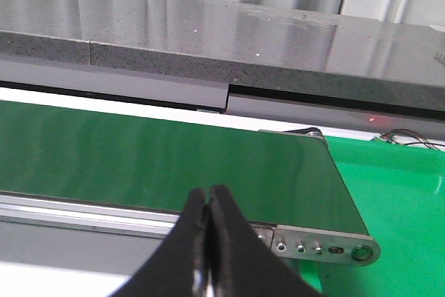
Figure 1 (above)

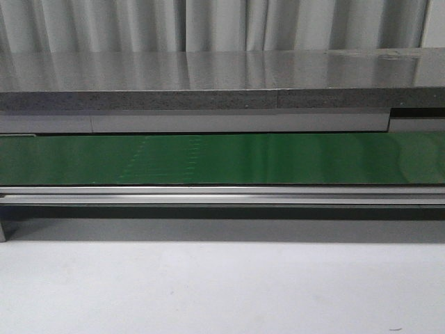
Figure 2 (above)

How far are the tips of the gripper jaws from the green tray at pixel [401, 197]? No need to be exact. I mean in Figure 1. 42 cm
